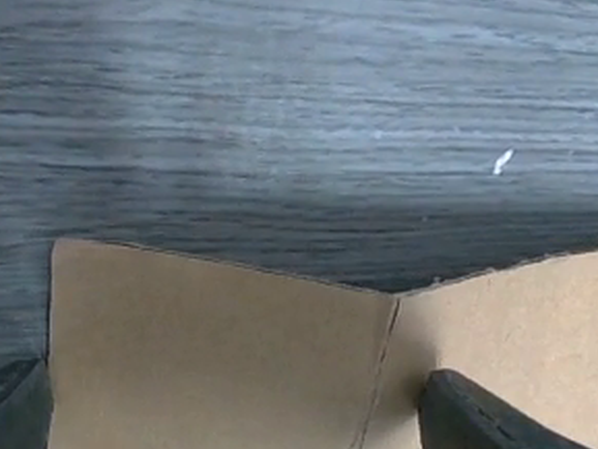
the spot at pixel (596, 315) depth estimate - 181 millimeters.
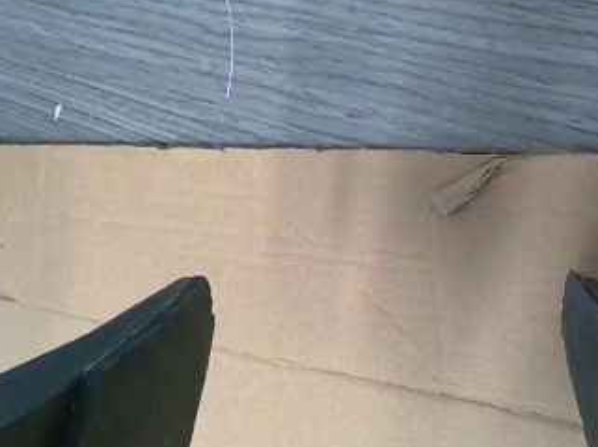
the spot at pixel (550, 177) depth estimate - 146 millimeters.
